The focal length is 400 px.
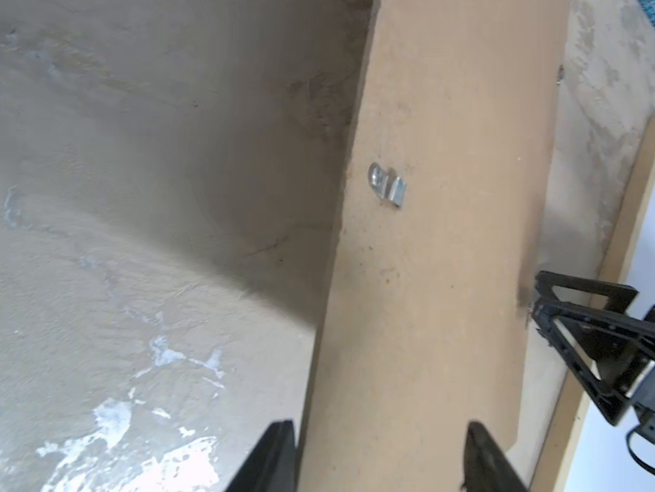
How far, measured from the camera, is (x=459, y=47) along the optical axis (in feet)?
0.55

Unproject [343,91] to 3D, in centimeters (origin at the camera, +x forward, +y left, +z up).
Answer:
(25.8, -1.1, 9.5)

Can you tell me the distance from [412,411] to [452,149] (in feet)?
0.34

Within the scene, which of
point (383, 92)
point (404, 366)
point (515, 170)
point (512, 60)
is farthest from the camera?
point (515, 170)

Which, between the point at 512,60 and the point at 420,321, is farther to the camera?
the point at 512,60

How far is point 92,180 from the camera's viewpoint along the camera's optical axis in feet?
0.67

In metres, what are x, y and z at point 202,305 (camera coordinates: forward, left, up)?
(0.228, 0.065, -0.029)

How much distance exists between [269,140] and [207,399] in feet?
0.45

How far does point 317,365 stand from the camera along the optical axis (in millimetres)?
109

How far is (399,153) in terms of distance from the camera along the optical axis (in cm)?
13.4

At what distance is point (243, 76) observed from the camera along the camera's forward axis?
0.761 feet

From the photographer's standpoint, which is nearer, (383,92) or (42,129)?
(383,92)

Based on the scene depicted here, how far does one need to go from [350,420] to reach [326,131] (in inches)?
6.91

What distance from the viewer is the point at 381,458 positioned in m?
0.14

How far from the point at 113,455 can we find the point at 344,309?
0.16 m

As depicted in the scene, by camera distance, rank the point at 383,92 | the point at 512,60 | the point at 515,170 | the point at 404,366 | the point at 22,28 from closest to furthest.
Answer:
the point at 383,92 → the point at 404,366 → the point at 22,28 → the point at 512,60 → the point at 515,170

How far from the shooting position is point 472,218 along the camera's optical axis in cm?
19.9

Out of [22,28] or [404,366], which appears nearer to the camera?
[404,366]

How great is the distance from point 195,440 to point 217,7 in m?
0.22

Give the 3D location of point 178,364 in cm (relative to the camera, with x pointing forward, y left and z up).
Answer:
(22.4, 7.5, -5.6)

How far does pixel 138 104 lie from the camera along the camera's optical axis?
0.21m

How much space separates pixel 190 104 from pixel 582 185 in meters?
0.37

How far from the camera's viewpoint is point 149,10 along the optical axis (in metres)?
0.21
